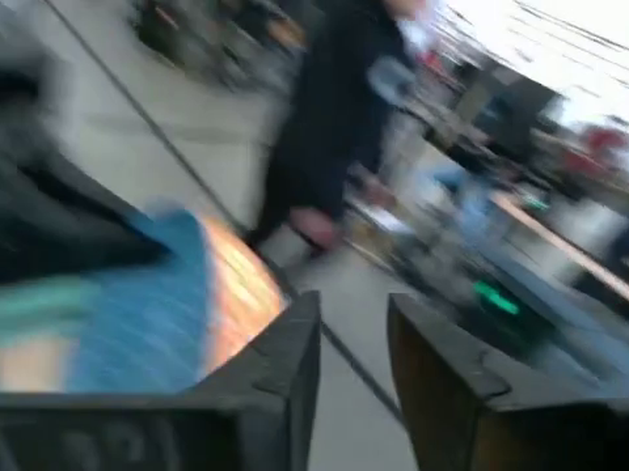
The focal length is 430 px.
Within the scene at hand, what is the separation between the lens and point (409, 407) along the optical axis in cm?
8.6

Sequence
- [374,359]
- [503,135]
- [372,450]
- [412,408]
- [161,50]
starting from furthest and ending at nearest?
[161,50], [503,135], [374,359], [372,450], [412,408]

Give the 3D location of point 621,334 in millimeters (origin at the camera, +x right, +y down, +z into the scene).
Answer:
(1955, 630, 2658)

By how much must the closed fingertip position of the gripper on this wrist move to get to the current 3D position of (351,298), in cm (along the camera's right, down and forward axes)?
(22.8, 38.8, 262.1)

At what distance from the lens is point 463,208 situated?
10.943 ft

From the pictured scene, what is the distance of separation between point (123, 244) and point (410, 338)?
5.19 inches

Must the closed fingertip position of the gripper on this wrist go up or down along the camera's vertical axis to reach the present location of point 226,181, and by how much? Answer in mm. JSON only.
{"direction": "up", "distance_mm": 422}

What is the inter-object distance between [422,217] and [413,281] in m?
0.552

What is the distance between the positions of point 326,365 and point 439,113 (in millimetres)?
2090

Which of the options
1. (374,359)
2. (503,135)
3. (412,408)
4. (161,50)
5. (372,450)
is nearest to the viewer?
(412,408)

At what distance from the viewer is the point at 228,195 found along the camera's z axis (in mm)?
3020

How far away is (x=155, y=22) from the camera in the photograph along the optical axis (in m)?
4.495

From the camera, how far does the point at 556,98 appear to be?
2.818 meters

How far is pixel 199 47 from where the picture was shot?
4673 mm

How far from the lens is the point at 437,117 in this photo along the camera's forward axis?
125.53 inches

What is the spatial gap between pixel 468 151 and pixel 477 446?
3.239m

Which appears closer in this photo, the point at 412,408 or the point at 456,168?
the point at 412,408

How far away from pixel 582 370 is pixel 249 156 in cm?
298.0

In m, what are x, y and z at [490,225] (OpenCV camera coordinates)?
(1.334, -0.074, 3.205)

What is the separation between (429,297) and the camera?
3.230 metres

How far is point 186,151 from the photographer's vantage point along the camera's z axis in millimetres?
3251

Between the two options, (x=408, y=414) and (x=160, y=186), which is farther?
(x=160, y=186)

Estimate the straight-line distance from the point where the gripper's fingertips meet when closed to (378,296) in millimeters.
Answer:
2872

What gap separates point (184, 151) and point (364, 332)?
190.6cm

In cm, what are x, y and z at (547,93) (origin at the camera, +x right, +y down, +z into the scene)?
(156.8, -95.9, 284.4)

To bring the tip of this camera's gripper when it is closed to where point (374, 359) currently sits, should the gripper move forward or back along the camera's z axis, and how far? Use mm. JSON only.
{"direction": "forward", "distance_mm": 2223}

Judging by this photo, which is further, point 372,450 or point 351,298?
point 351,298
